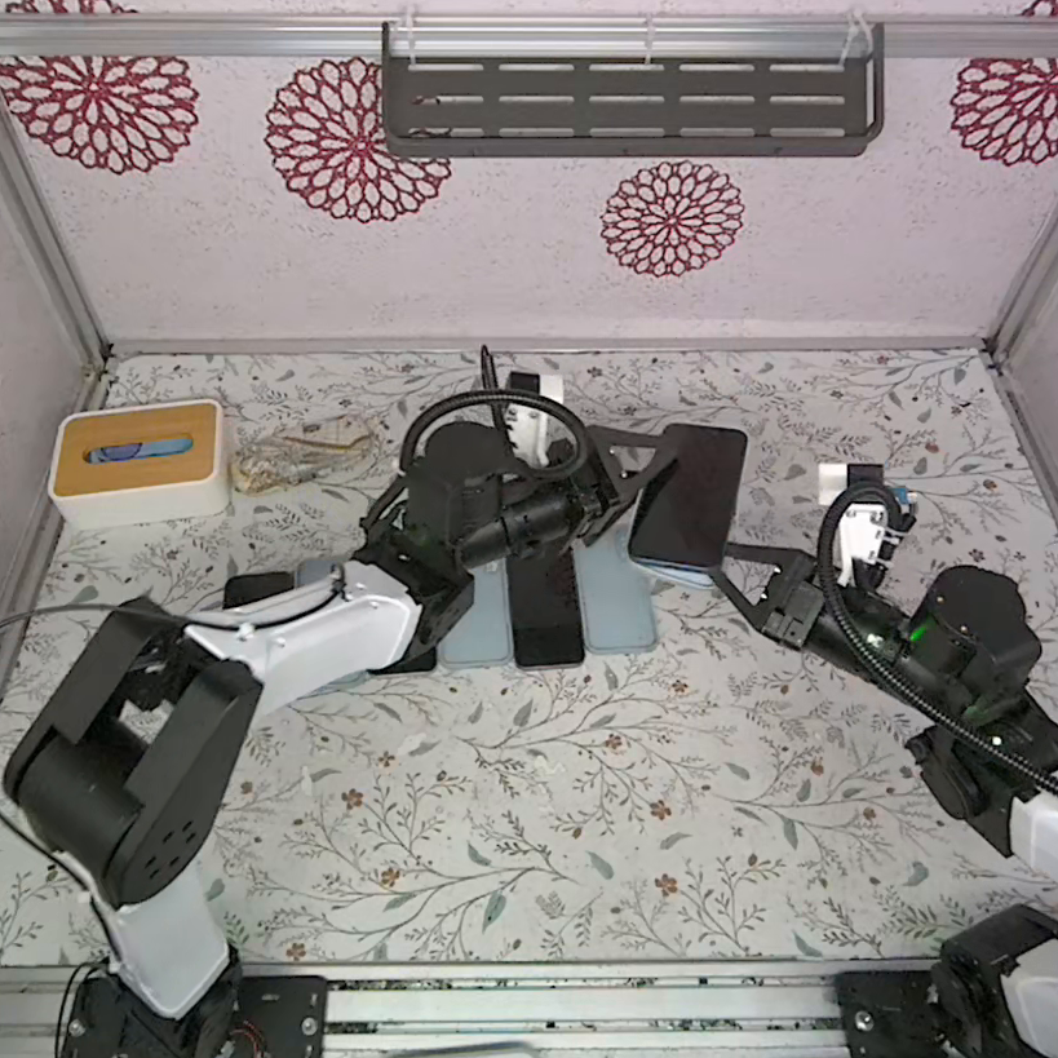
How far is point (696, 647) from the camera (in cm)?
97.6
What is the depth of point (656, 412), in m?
1.174
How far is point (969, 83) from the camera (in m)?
1.008
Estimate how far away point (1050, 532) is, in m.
1.067
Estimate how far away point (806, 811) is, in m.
0.875
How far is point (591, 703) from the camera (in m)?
0.936
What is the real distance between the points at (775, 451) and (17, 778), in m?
0.880
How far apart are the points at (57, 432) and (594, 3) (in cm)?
73.5
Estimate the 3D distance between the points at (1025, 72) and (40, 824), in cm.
109.2
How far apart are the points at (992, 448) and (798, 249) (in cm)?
32.9
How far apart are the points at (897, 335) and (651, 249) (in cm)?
36.1
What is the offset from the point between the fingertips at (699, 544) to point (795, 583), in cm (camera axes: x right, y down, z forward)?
5.8, 2.2, -5.1
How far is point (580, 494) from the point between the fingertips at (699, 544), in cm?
10.2
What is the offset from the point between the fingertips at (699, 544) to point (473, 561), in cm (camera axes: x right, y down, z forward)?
-17.3, 1.2, -0.6
